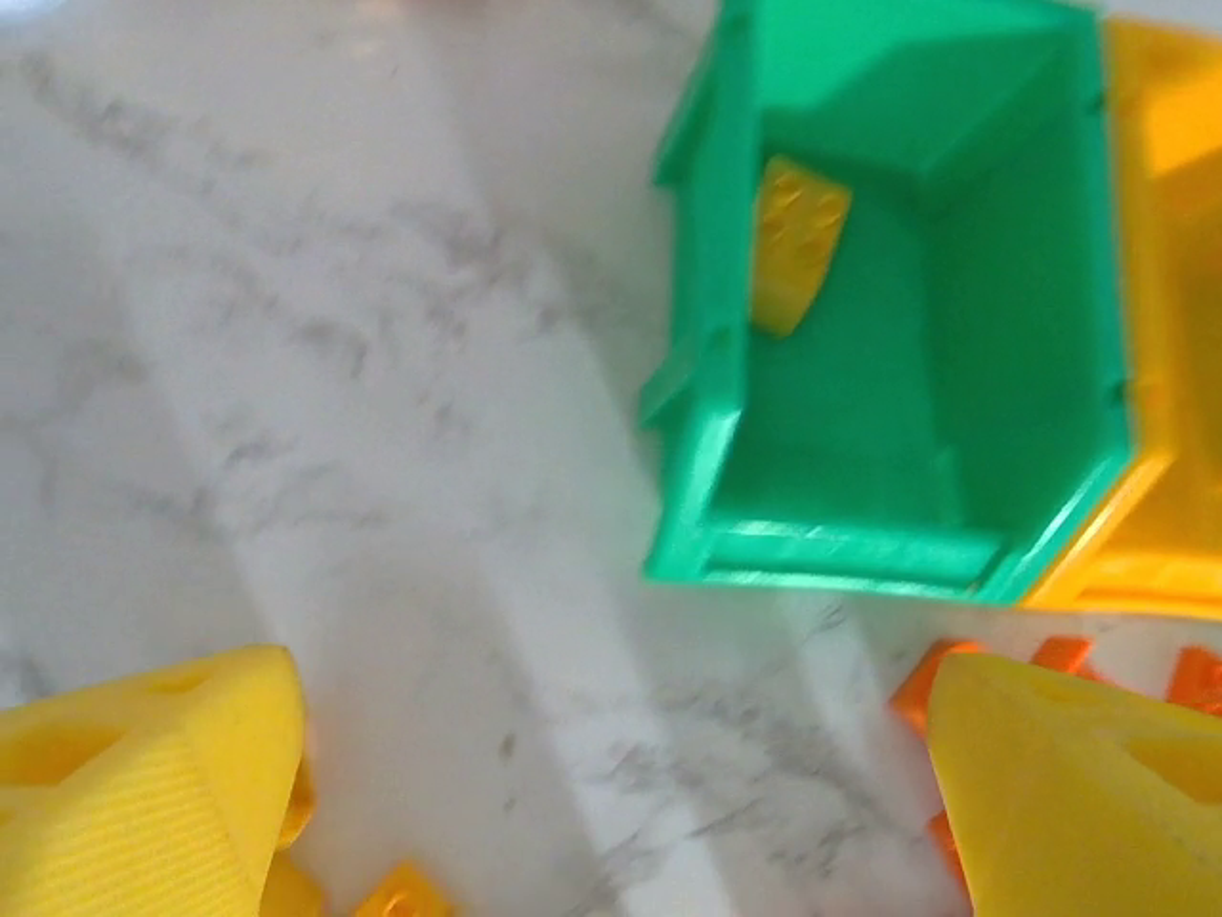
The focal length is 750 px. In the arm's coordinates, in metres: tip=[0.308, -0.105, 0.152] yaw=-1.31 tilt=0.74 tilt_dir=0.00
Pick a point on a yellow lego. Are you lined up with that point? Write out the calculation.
Yellow lego: at (799, 209)
Spot straight below the gripper: (510, 638)
Error right in the picture: about 0.090 m
Error up in the picture: about 0.144 m
Picture right, in the arm's axes = (cos(yaw), sin(yaw)) = (cos(-1.31), sin(-1.31)) = (0.258, -0.966)
Picture up, in the arm's axes = (-sin(yaw), cos(yaw)) = (0.966, 0.258)
Move = error right * picture right + error up * picture up = 0.090 * (0.258, -0.966) + 0.144 * (0.966, 0.258) = (0.162, -0.050) m
New position = tip + move = (0.308, -0.105) + (0.162, -0.050) = (0.470, -0.155) m
Length of the move = sqrt(0.162^2 + (-0.050)^2) = 0.170 m
Lined up (within 0.02 m)? 0.170 >= 0.02, so no
